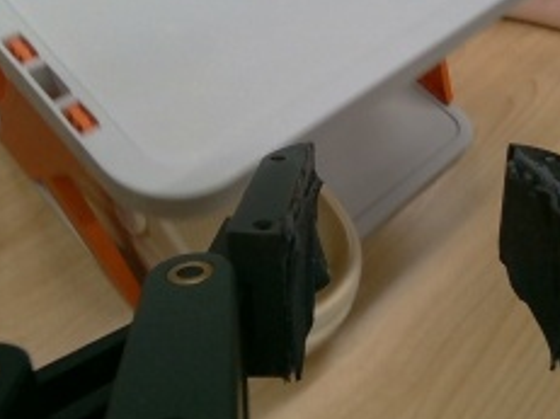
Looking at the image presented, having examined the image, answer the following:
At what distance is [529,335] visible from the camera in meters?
0.291

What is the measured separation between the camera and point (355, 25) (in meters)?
0.157

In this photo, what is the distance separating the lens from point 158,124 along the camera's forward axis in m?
0.134

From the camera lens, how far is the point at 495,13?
0.174 metres

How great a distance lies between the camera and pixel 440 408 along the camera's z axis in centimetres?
27.0

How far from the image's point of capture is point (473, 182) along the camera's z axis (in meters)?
0.339

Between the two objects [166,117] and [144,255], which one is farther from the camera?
[144,255]

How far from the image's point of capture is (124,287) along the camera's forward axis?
0.255 metres

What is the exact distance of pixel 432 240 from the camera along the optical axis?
316mm

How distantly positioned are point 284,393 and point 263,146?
0.175 m

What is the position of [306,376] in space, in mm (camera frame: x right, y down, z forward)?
(15, 85, 274)

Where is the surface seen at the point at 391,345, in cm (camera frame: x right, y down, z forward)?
(6.1, 7.4, 28.4)

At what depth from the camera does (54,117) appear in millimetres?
135

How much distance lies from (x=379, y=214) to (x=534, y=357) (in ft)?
0.395

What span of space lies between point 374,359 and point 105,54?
8.11 inches

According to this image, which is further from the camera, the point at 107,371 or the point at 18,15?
the point at 18,15

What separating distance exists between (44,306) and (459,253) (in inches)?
8.97

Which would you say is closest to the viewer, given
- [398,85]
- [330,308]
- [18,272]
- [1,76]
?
[398,85]

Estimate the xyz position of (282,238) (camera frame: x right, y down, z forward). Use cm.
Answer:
(0.1, 0.4, 7.8)

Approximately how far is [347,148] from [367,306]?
10.0 centimetres

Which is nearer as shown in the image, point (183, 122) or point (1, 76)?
point (183, 122)

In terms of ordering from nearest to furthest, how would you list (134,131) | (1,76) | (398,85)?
(134,131)
(398,85)
(1,76)

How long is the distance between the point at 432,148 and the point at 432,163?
1.1 centimetres
